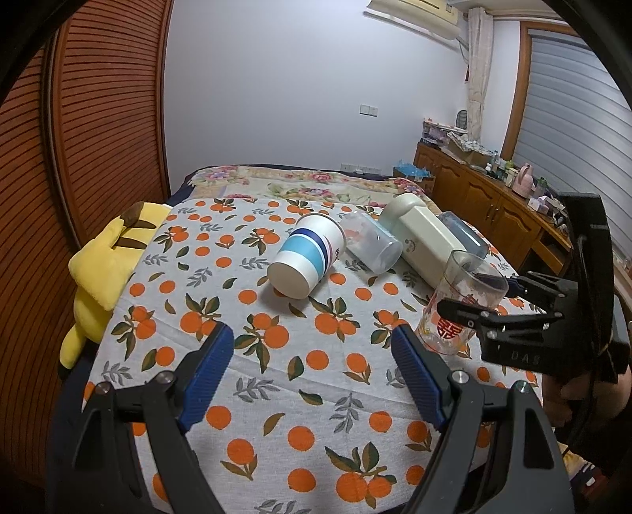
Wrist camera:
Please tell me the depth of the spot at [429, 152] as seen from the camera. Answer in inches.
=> ~76.1 inches.
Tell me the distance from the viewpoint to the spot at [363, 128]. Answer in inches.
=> ~77.2 inches.
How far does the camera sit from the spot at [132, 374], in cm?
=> ~15.8 centimetres.
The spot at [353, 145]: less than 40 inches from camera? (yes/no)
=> No.
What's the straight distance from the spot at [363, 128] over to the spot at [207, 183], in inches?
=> ~61.7 inches.
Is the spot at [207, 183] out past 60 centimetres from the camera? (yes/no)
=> Yes.
